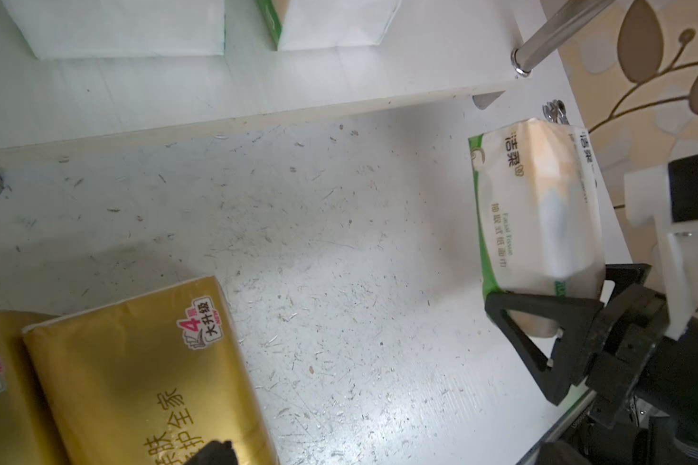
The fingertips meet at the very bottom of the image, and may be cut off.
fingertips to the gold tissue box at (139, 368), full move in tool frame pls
You'd move 12.3 centimeters left, 2.1 centimeters down and 6.0 centimeters forward.
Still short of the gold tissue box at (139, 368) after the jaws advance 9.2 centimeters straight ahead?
Nope.
